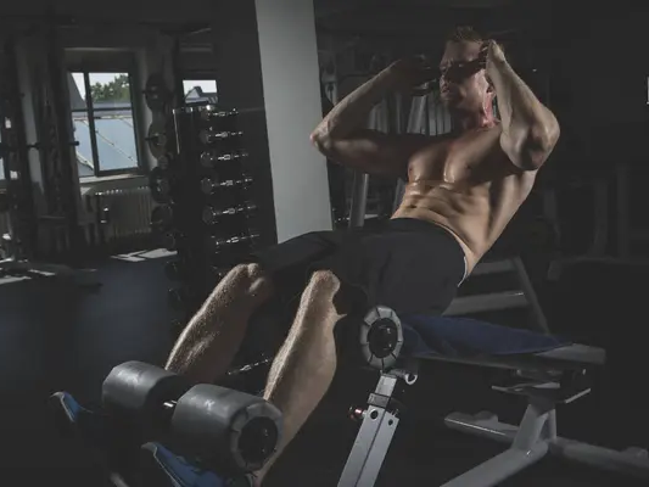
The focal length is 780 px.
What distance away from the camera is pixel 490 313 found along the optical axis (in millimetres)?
3539

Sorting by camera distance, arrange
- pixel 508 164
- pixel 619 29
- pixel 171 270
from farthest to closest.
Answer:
1. pixel 619 29
2. pixel 171 270
3. pixel 508 164

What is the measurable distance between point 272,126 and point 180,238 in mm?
552

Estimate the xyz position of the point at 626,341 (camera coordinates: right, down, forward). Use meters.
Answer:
(1.13, 0.37, 2.94)

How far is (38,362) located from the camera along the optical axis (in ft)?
10.4

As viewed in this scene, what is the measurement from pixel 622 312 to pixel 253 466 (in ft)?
8.45

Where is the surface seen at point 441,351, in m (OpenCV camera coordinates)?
(0.23, 0.21, 1.56)

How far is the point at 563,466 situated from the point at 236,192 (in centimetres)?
143

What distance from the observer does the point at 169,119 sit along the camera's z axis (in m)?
2.79

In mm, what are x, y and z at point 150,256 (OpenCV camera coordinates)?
(-1383, 102, 6172)

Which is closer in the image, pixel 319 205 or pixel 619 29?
pixel 319 205

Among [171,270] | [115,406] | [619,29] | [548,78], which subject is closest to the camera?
[115,406]

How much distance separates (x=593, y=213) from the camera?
4.75 m

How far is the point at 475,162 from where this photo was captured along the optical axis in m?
1.84

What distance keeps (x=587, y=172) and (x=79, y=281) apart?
3.19m

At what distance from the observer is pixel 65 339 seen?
139 inches

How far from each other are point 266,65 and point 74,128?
4.41 metres

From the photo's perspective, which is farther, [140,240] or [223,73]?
[140,240]

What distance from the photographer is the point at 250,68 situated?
2967mm

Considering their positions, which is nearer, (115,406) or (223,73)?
(115,406)

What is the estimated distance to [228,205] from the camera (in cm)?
276

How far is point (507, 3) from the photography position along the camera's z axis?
6939 mm

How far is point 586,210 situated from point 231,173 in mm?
2794
